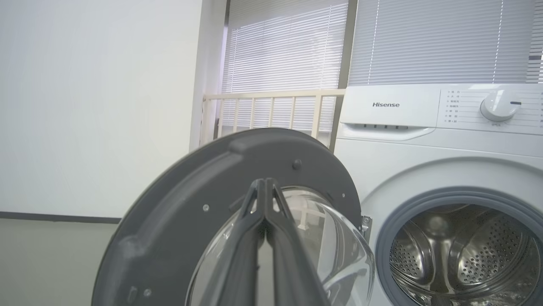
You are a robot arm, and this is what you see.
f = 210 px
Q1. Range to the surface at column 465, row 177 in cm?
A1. 38 cm

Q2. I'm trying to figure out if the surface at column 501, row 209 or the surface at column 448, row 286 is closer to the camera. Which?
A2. the surface at column 501, row 209

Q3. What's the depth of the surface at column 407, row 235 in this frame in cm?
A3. 46 cm

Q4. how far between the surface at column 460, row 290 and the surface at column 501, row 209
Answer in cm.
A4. 20 cm

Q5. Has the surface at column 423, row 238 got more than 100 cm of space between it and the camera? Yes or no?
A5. no

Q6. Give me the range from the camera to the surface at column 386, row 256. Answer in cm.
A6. 45 cm

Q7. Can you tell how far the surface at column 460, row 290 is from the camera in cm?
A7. 41 cm

